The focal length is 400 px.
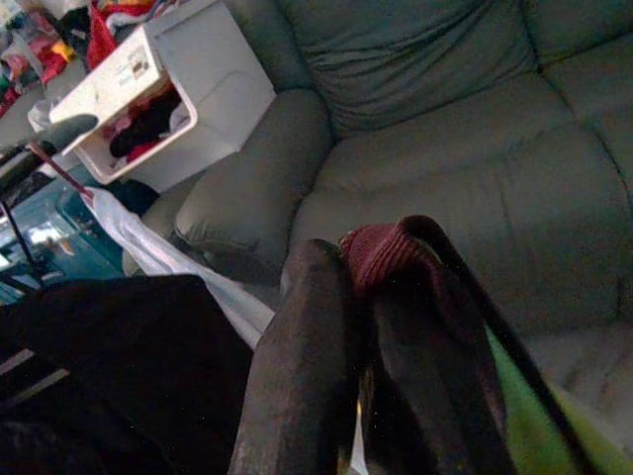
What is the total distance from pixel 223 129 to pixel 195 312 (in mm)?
546

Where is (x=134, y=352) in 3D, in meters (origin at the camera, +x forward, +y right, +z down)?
(0.367, -0.173, 0.108)

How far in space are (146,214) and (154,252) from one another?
0.493m

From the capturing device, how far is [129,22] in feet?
3.689

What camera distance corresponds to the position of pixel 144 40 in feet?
2.319

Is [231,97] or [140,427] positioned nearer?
[140,427]

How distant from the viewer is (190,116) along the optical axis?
0.789 m

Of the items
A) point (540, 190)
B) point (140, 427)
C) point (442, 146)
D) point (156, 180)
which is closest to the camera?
point (140, 427)

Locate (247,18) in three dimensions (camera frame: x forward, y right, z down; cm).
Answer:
(102.6, -18.9, -56.4)

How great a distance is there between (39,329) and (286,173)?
573mm

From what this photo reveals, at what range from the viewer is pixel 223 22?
0.927 m

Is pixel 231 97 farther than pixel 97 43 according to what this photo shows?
No

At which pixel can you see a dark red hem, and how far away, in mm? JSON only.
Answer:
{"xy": [380, 252], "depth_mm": 68}

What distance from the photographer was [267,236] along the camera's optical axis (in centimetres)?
73.8

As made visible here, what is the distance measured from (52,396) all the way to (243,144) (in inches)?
24.21

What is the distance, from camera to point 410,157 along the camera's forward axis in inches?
31.61

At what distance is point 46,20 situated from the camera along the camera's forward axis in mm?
1286

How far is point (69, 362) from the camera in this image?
0.345m
